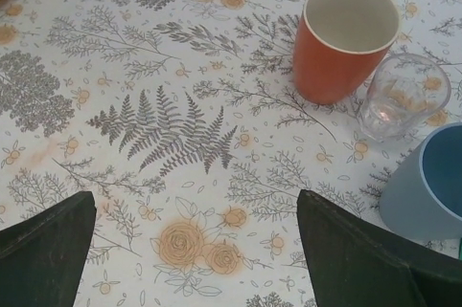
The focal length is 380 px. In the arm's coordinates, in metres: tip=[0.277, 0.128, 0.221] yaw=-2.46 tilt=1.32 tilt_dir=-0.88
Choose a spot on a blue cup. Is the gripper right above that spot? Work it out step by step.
Blue cup: pixel (433, 208)
Spot straight below the gripper: (206, 272)
Error right in the picture ≈ 0.157 m
Error up in the picture ≈ 0.028 m
Picture right, in the arm's axes = (cos(yaw), sin(yaw)) = (cos(-2.46), sin(-2.46)) = (-0.777, -0.630)
Picture up, in the arm's axes = (-sin(yaw), cos(yaw)) = (0.630, -0.777)
Move = error right × picture right + error up × picture up = 0.157 × (-0.777, -0.630) + 0.028 × (0.630, -0.777) = (-0.104, -0.121) m
Goal = tip + move = (0.277, 0.128) + (-0.104, -0.121) = (0.173, 0.007) m
Distance to move = √((-0.104)² + (-0.121)²) = 0.160 m
Lined up (within 0.02 m)? 0.160 ≥ 0.02, so no
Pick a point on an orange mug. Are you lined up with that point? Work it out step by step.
Orange mug: pixel (350, 22)
Spot straight below the gripper: (206, 272)
Error right in the picture ≈ 0.136 m
Error up in the picture ≈ 0.214 m
Picture right, in the arm's axes = (cos(yaw), sin(yaw)) = (cos(-2.46), sin(-2.46)) = (-0.777, -0.630)
Picture up, in the arm's axes = (-sin(yaw), cos(yaw)) = (0.630, -0.777)
Move = error right × picture right + error up × picture up = 0.136 × (-0.777, -0.630) + 0.214 × (0.630, -0.777) = (0.029, -0.252) m
Goal = tip + move = (0.277, 0.128) + (0.029, -0.252) = (0.306, -0.124) m
Distance to move = √(0.029² + (-0.252)²) = 0.254 m
Lined up (within 0.02 m)? 0.254 ≥ 0.02, so no
